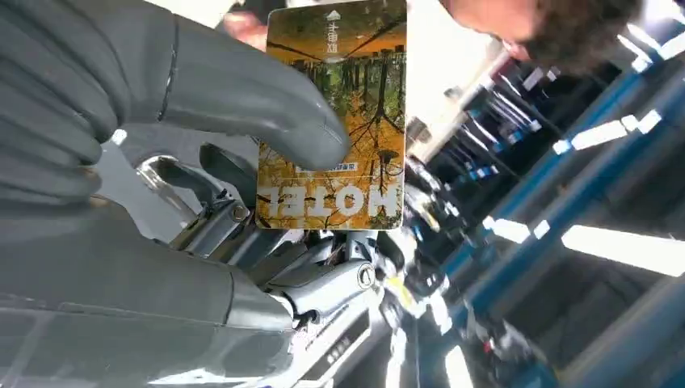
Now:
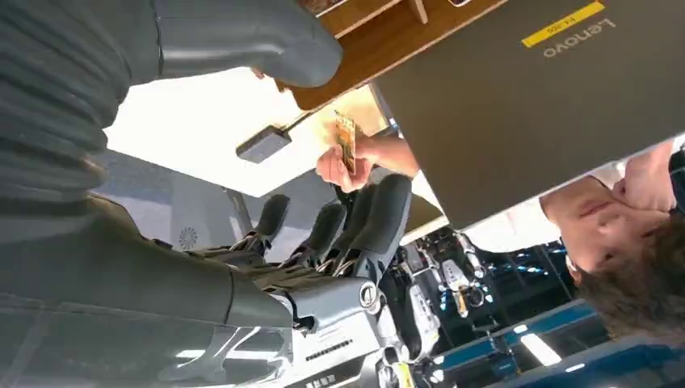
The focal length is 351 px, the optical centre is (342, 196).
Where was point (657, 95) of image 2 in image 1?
out of view
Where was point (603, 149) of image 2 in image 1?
out of view
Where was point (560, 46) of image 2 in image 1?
out of view
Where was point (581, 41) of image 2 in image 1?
out of view
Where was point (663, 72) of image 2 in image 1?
out of view
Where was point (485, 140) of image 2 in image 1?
out of view
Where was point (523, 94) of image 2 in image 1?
out of view
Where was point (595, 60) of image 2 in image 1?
out of view
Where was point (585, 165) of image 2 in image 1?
out of view
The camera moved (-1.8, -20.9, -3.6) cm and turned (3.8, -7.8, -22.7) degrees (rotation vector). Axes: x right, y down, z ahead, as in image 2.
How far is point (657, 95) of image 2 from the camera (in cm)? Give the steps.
In image 1: out of view, so can't triangulate
Depth by eye ≈ 27.3 cm
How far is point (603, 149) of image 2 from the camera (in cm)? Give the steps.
In image 1: out of view, so can't triangulate
Depth by eye ≈ 27.1 cm
